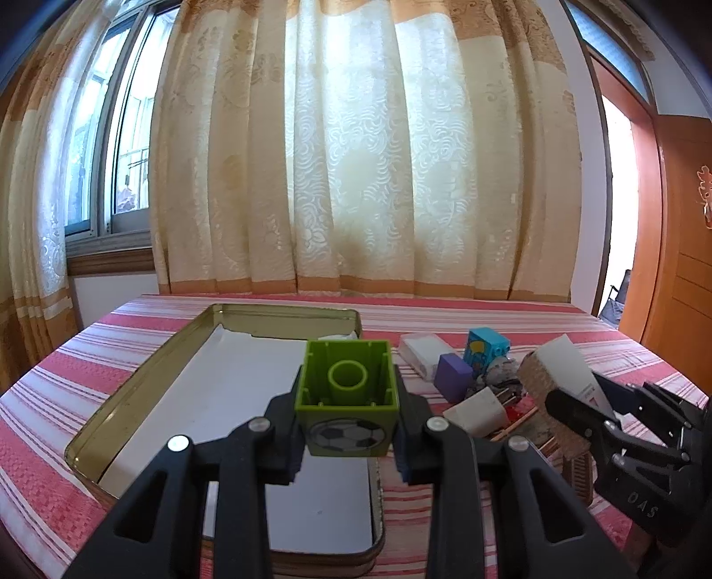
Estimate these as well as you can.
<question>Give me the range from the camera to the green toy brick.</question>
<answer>Maybe 3.7 inches.</answer>
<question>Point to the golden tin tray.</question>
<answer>(147, 369)</answer>
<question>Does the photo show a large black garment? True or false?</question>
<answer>false</answer>
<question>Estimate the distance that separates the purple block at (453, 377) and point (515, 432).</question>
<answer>Looks like 3.6 inches.</answer>
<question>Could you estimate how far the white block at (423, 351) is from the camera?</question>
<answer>12.1 inches or so.</answer>
